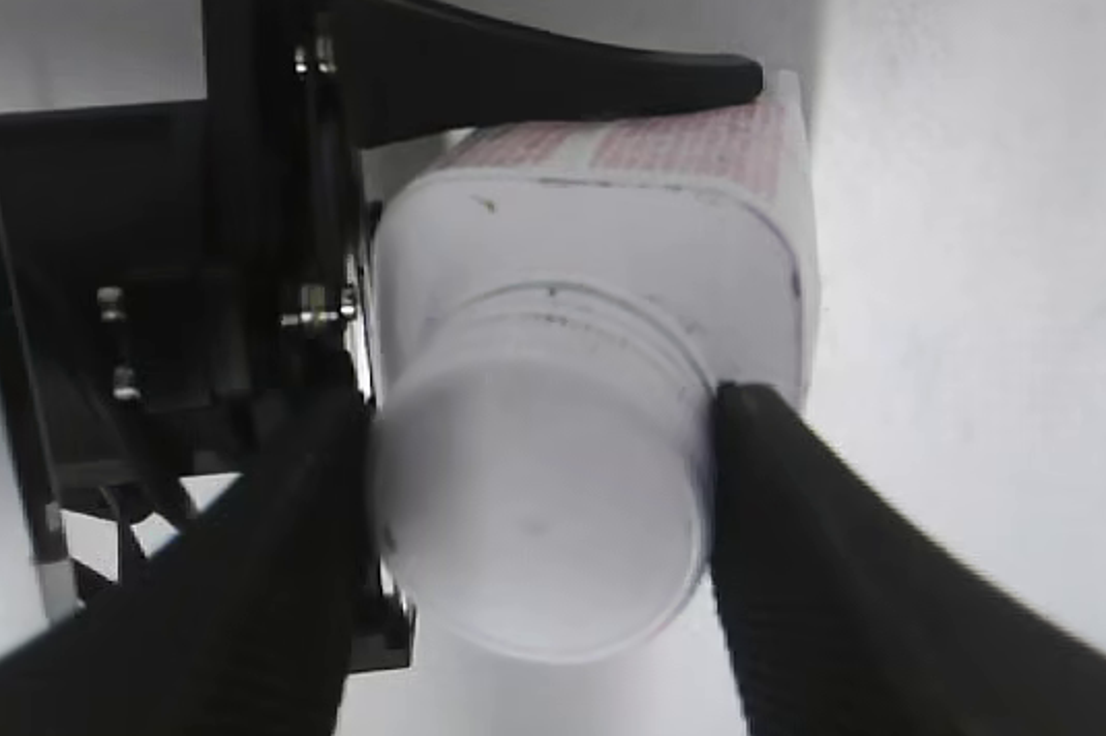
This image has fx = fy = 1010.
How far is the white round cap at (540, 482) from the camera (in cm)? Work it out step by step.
Actual size ≈ 4.0 cm
Edges: (540, 307), (540, 660)
Size in the image = 660 − 307 = 353 px
Depth = focal length × actual size / size in the image = 1010 × 4.0 / 353 = 11.4 cm
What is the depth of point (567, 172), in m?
0.13
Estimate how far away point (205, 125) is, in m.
0.15
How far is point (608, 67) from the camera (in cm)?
16.3
